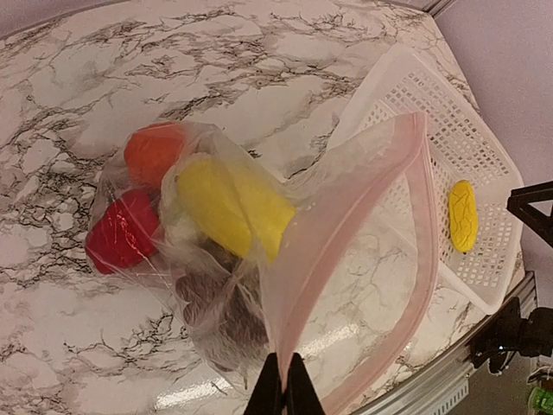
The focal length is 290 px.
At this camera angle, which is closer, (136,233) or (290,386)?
(290,386)

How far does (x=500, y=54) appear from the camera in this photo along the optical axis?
476 mm

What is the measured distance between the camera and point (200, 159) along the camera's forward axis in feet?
0.689

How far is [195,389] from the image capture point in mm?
293

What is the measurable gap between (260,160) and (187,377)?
0.280 metres

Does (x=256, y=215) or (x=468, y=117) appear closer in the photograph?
(x=256, y=215)

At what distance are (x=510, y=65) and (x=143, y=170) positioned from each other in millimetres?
748

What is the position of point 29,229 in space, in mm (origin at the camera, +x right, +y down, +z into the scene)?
(-305, 20, 261)

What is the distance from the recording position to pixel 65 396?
0.787 ft

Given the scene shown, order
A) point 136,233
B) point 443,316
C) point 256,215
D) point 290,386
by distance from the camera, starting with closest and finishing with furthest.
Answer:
point 290,386 → point 256,215 → point 136,233 → point 443,316

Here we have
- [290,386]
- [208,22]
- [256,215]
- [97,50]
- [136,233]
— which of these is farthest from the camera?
[208,22]

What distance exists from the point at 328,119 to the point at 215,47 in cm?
19.8

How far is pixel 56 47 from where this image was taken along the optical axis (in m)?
0.296

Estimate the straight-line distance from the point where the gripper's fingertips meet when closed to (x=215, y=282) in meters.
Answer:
0.143

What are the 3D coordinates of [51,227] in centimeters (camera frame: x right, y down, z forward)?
(-27.3, 1.7, 27.2)

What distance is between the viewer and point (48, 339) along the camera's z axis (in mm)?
248

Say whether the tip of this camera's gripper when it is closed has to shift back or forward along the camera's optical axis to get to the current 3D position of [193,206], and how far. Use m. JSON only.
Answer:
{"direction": "forward", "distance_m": 0.112}

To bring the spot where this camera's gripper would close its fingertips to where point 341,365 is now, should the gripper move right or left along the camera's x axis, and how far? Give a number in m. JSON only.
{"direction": "right", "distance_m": 0.079}

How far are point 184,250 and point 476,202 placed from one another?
51.1cm

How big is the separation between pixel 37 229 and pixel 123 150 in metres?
0.146

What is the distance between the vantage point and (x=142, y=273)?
284mm

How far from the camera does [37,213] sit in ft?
0.878

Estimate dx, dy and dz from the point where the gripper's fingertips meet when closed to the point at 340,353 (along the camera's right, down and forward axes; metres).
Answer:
(0.075, 0.130, 0.256)

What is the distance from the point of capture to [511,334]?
0.403 m

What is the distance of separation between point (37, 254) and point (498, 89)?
2.984ft

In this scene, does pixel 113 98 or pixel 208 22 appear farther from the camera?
pixel 208 22

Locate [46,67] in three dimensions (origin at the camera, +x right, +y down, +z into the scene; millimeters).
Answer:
(-340, -211, 289)
